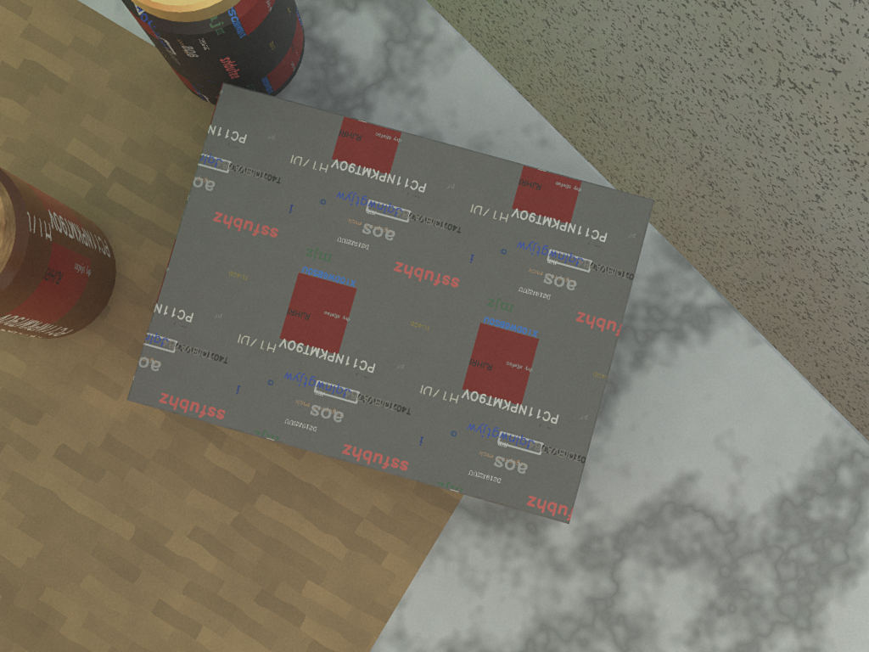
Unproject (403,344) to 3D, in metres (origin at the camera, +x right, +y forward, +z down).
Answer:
(-0.014, 0.503, 0.009)

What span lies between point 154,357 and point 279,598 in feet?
0.471

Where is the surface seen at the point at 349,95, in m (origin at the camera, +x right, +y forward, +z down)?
(-0.046, 0.575, -0.123)

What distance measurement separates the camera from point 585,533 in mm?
555

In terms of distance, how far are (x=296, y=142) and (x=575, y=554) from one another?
251 mm

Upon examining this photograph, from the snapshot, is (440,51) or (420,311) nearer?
(420,311)

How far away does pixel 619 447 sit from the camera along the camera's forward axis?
55.9 cm

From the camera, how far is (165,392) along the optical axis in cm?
50.1

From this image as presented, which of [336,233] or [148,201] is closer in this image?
[336,233]

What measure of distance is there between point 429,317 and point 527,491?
93mm

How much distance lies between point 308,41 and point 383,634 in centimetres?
31.5

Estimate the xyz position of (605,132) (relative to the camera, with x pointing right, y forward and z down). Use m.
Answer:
(0.147, 0.923, -0.166)

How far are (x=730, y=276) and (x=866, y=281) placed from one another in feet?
0.737

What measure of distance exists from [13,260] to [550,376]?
24.0 cm

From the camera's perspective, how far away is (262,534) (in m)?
0.554

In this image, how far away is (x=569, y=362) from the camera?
19.76 inches

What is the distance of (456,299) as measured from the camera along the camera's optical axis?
0.504 m

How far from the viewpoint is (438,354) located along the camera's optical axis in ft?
1.648

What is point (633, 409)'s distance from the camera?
1.839 feet

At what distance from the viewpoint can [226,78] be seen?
0.519 metres
